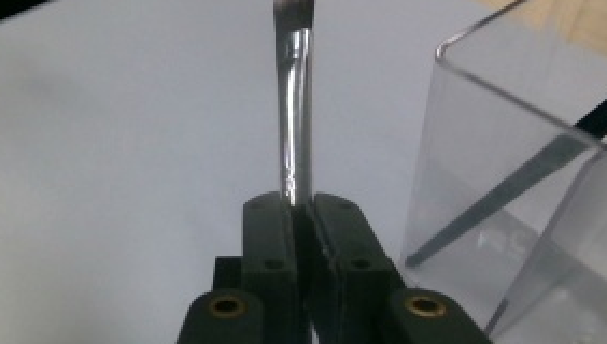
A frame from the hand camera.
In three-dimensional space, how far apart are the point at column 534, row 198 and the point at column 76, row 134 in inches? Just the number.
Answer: 9.5
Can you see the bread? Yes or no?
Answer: no
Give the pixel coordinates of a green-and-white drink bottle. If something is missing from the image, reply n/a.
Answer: n/a
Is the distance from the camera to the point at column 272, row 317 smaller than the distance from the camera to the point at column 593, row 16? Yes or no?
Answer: yes
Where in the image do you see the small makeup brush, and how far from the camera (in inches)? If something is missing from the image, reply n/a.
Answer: column 295, row 76, 3.8 inches
